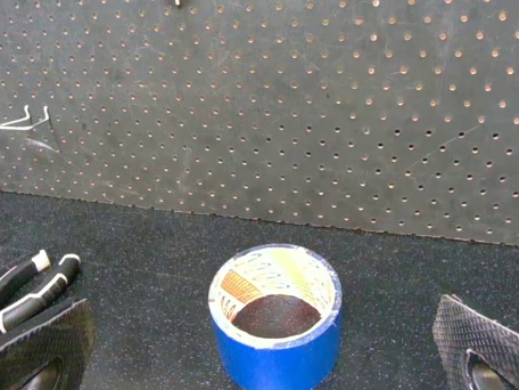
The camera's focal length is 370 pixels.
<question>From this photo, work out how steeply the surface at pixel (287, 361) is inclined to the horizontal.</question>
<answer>89°</answer>
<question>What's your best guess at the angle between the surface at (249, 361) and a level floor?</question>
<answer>89°</answer>
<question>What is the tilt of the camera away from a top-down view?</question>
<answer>59°</answer>
